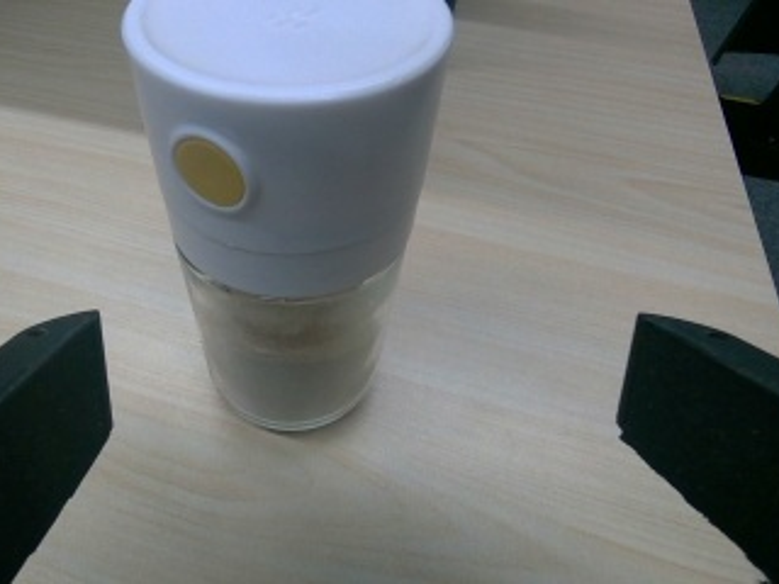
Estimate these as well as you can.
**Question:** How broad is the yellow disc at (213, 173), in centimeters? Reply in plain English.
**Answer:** A grasp on the yellow disc at (213, 173) requires a jaw opening of about 1.7 cm.

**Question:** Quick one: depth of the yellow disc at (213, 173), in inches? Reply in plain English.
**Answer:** The distance from the camera to the yellow disc at (213, 173) is 4.3 in.

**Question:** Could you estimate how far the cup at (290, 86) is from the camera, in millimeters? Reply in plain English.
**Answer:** The distance from the camera to the cup at (290, 86) is 98 mm.

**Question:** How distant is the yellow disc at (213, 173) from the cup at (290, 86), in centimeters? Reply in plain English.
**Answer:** The distance from the cup at (290, 86) to the yellow disc at (213, 173) is 2.5 cm.

